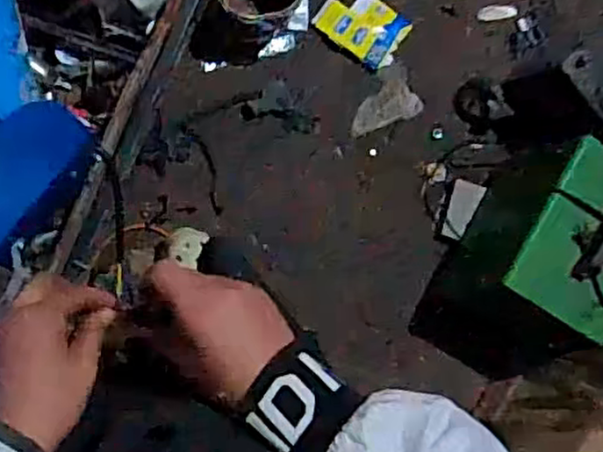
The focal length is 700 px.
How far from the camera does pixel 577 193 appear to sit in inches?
49.13

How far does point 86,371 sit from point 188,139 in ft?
3.173

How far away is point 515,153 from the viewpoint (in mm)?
1443

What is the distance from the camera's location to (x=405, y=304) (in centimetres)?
147.0

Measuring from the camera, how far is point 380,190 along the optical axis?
1502mm

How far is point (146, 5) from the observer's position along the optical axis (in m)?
0.624

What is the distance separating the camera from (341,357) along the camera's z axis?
1.488 m

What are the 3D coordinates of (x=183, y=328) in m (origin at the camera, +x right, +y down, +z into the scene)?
(-0.080, 0.069, 0.462)

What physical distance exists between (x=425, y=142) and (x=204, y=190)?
0.468 metres

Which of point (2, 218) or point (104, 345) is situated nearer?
point (2, 218)

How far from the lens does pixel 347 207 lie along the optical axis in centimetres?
150.2

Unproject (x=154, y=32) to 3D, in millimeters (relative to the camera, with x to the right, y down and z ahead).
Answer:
(-140, -183, 651)

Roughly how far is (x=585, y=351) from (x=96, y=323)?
1072 mm

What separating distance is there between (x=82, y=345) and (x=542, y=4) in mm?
1340

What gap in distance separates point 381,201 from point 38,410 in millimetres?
1163

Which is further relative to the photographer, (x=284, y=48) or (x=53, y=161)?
(x=284, y=48)

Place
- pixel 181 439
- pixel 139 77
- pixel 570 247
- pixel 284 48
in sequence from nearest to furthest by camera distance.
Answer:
pixel 181 439, pixel 139 77, pixel 570 247, pixel 284 48

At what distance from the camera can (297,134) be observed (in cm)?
146.7

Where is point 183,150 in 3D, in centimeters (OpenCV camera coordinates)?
(-23.8, -15.1, 137.5)

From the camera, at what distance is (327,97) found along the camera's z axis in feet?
4.803

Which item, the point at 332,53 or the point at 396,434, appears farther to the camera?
the point at 332,53

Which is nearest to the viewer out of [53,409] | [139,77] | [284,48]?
[53,409]

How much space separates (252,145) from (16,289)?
1.024m
